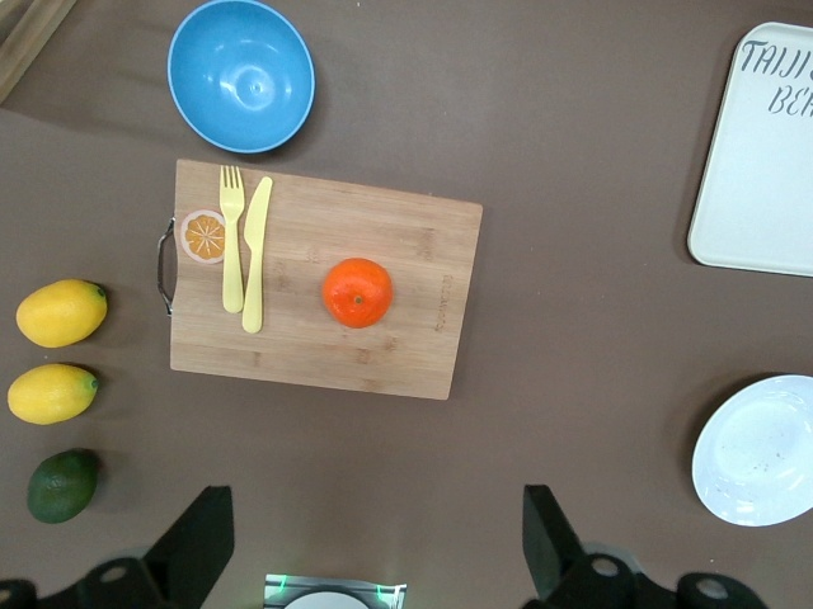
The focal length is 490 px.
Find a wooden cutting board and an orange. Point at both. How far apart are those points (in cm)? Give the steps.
Wooden cutting board: pixel (325, 222), depth ≈ 53.7 cm
Orange: pixel (357, 288), depth ≈ 50.2 cm
Offset across the image ≈ 8.3 cm
Depth offset = 53.7 - 50.2 = 3.5 cm
Total distance = √(offset across the image² + depth offset²) = √(8.3² + 3.5²) = 9.0 cm
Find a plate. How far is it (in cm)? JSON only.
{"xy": [752, 463], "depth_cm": 67.4}
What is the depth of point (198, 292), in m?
0.545
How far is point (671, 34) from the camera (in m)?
0.528
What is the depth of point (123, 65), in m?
0.494
